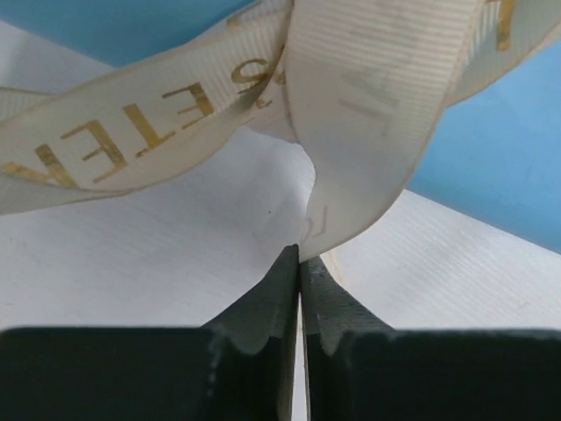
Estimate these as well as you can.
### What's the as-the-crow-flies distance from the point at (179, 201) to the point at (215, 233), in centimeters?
1.8 cm

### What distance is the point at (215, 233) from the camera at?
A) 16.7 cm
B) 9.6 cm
A

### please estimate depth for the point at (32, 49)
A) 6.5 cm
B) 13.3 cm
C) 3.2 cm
B

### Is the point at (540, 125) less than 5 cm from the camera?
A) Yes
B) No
B

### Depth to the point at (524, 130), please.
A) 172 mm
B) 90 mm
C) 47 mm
B

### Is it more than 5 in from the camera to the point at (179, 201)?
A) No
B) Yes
B

